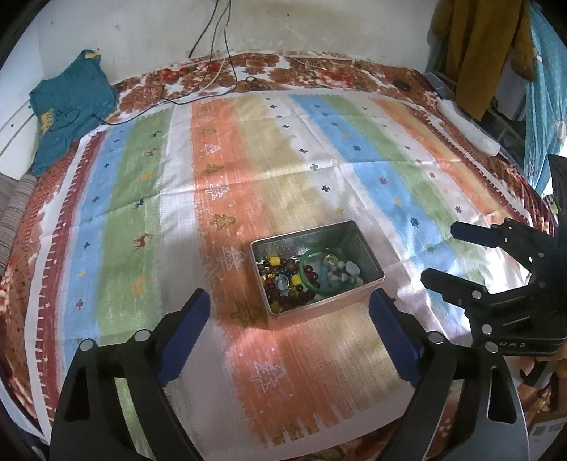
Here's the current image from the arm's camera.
Depth order question: does point [124, 200] come after the beads near [285, 284] going away from the camera? Answer: Yes.
How far does the metal tin near [362, 244] lie from the point of view of this shot? Answer in a sentence. Answer: The metal tin near [362, 244] sits about 27.3 centimeters away.
Between point [296, 95] and point [214, 193], which is at greater depth? Answer in a sentence. Answer: Point [296, 95] sits farther back.
